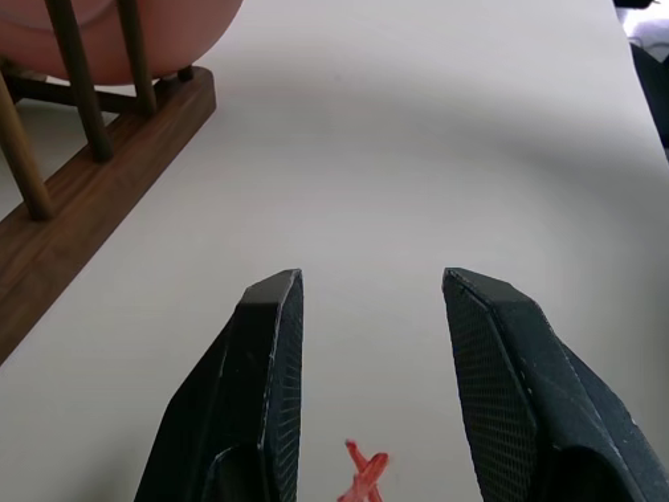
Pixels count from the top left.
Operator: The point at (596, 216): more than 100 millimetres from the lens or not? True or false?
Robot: true
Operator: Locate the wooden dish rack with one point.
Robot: (23, 240)
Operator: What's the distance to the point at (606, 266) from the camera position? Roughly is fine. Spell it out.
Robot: two hundred seven millimetres
